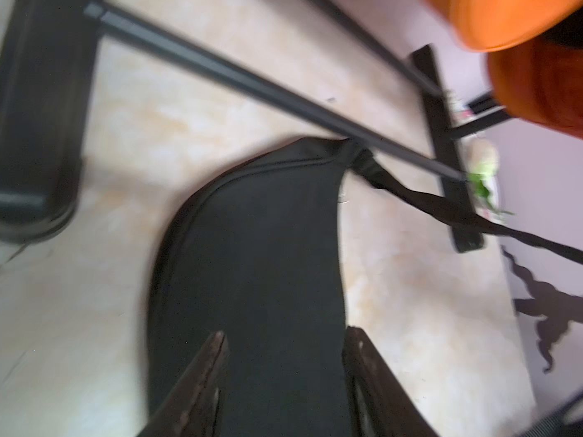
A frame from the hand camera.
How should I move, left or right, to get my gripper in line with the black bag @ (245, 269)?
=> left
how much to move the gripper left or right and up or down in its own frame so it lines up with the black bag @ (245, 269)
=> Left 2.6 cm, down 4.4 cm
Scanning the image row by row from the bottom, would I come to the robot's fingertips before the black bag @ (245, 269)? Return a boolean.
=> True
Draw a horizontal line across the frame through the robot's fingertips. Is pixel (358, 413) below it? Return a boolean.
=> True
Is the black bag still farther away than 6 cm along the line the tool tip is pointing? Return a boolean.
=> True
